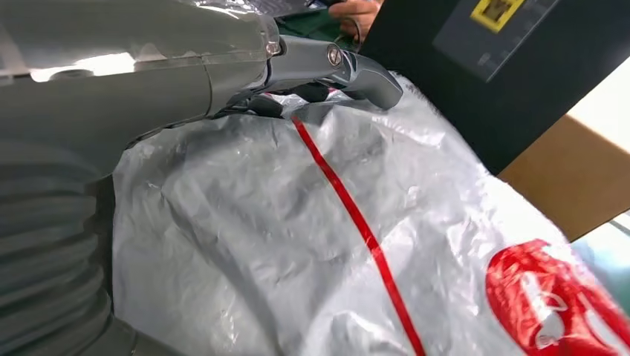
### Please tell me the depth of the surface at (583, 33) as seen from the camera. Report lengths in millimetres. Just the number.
190

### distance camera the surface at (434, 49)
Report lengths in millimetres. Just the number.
234

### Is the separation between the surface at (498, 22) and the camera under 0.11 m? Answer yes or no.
No.

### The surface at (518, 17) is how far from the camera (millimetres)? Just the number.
201

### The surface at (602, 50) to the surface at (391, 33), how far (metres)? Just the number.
0.130

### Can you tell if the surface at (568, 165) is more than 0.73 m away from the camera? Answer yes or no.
No.

